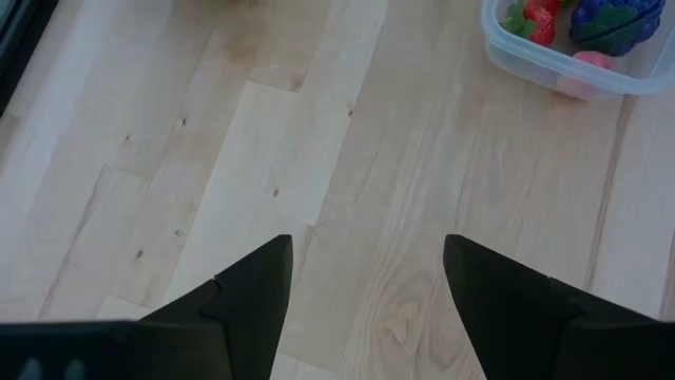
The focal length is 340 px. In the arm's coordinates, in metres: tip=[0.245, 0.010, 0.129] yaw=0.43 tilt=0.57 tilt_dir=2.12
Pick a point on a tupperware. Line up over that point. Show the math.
Tupperware: at (559, 57)
Going straight down, the gripper lands at: (370, 261)
Offset right in the picture ≈ 0.119 m
Offset up in the picture ≈ 0.121 m
Picture right, in the arm's axes = (cos(yaw), sin(yaw)) = (cos(0.43), sin(0.43)) = (0.909, 0.417)
Picture up, in the arm's axes = (-sin(yaw), cos(yaw)) = (-0.417, 0.909)
Move = offset right × picture right + offset up × picture up = 0.119 × (0.909, 0.417) + 0.121 × (-0.417, 0.909) = (0.058, 0.160) m
Target = tip + move = (0.245, 0.010) + (0.058, 0.160) = (0.303, 0.170) m
Distance to move = √(0.058² + 0.160²) = 0.170 m
Already lined up (within 0.02 m)? 0.170 ≥ 0.02, so no
